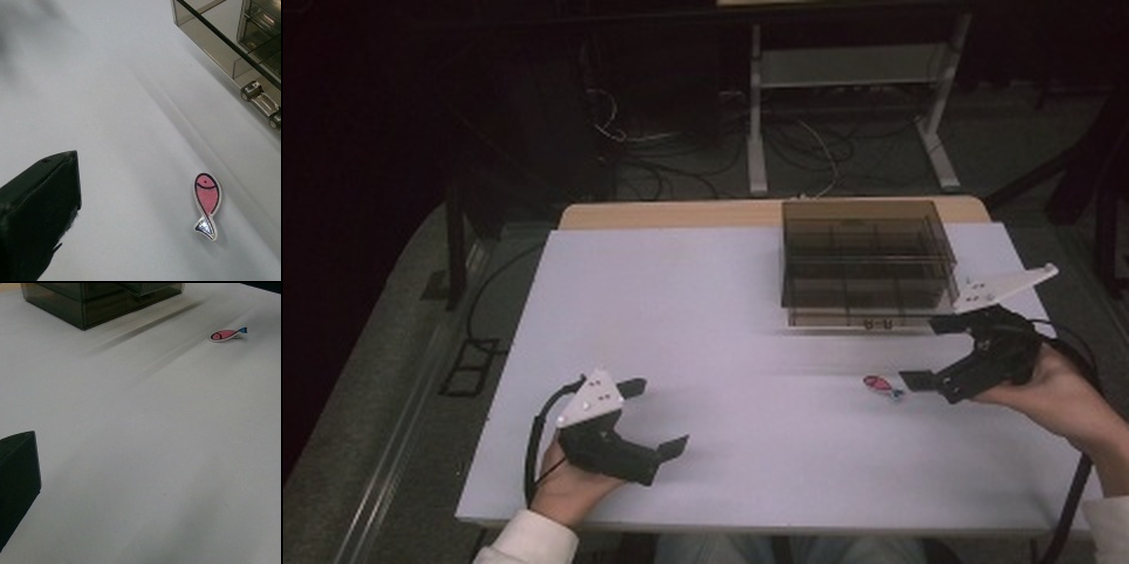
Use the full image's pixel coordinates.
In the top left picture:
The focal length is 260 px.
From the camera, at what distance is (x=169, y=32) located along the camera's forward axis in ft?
1.004

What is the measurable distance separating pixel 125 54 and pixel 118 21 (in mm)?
62

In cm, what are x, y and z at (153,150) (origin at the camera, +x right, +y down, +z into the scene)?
(1.3, 0.9, 23.3)

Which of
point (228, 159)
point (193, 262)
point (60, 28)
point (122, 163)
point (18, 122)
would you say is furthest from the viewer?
point (60, 28)

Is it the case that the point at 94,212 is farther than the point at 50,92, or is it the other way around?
the point at 50,92

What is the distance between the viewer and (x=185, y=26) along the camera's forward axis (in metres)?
0.196

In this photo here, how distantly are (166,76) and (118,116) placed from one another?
0.068 m

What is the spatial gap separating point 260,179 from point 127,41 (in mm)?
221

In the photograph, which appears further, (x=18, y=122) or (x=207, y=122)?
(x=18, y=122)

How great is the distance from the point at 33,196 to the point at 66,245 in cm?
16.0

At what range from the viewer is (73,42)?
32.9 cm

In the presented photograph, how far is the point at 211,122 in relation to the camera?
23.5 centimetres

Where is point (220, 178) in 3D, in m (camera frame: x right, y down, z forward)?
(0.068, 0.032, 0.207)

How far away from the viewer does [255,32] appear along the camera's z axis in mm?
242

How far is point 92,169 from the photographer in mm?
237

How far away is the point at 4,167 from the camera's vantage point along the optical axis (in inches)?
10.11

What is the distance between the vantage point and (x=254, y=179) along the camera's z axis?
0.200 m
